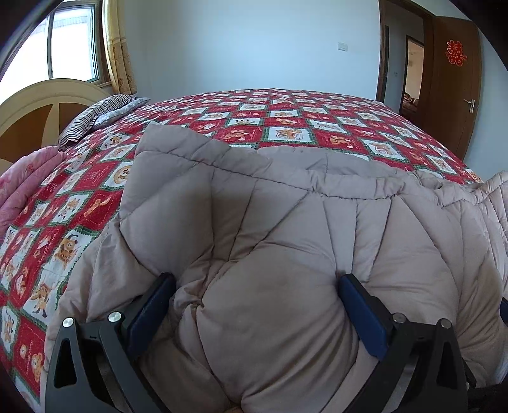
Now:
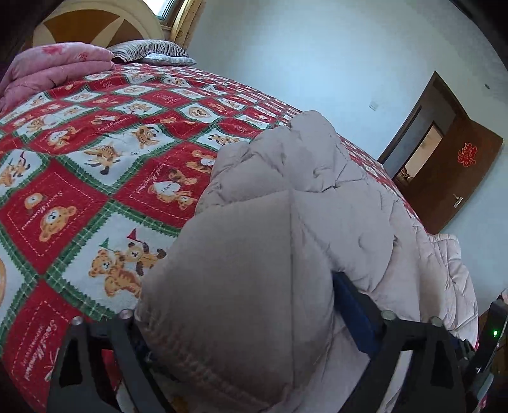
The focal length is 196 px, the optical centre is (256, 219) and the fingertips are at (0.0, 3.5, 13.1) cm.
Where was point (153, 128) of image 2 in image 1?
[72, 235]
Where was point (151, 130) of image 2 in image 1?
[71, 238]
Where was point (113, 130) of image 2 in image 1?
[48, 256]
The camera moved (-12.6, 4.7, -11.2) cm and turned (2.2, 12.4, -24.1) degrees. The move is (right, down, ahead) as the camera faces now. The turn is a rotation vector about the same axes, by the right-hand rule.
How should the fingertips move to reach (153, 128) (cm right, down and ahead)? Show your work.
In image 1: (72, 235)
Lens distortion: too large to triangulate
Depth ≈ 23.6 cm
Right of the camera ≈ -15.0 cm
Down from the camera ≈ -13.3 cm
Offset = (right, down, depth) - fingertips = (-15.0, -13.3, 23.6) - (0.0, 3.5, 13.1) = (-15.0, -16.8, 10.5) cm
Between the fingers? no
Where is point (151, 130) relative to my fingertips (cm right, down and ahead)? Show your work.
In image 1: (71, 238)
Lens distortion: too large to triangulate
Depth ≈ 23.3 cm
Right of the camera ≈ -15.1 cm
Down from the camera ≈ -12.9 cm
Offset = (right, down, depth) - fingertips = (-15.1, -12.9, 23.3) - (0.0, 3.5, 13.1) = (-15.1, -16.4, 10.2) cm
Between the fingers? no
